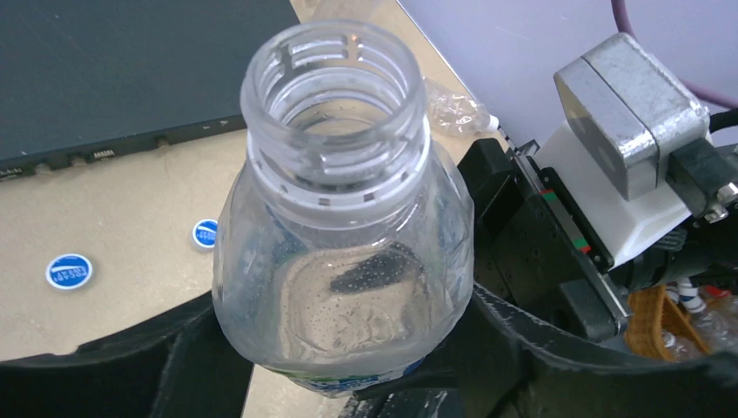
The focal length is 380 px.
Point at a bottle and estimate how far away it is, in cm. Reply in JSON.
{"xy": [459, 117], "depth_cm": 60.7}
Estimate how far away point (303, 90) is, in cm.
9.9
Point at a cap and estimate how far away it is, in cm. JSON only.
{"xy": [70, 267], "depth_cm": 29.8}
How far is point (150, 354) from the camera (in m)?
0.070
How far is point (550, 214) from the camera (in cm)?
15.3
